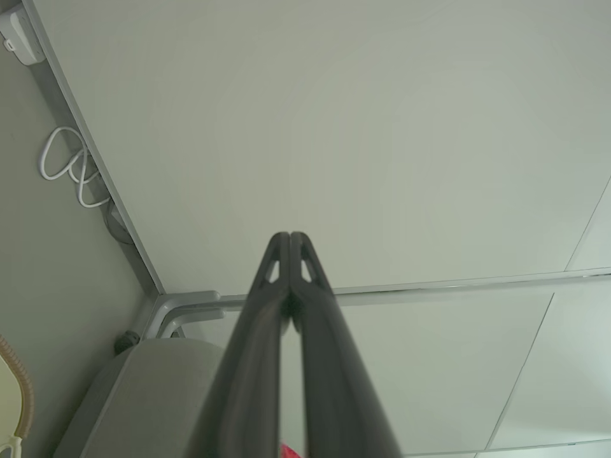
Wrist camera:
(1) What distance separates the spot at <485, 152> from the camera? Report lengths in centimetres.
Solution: 68.7 cm
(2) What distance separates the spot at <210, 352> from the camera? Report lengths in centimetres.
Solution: 70.0 cm
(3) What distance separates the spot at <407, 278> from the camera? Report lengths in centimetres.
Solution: 90.6 cm
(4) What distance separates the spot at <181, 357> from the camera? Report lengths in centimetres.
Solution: 66.8 cm
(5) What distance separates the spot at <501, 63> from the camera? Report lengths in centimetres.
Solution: 58.3 cm
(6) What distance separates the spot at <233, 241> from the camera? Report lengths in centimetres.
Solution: 82.1 cm
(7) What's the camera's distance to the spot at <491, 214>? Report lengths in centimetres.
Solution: 78.0 cm
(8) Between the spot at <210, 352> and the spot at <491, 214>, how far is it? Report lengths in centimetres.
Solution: 75.0 cm
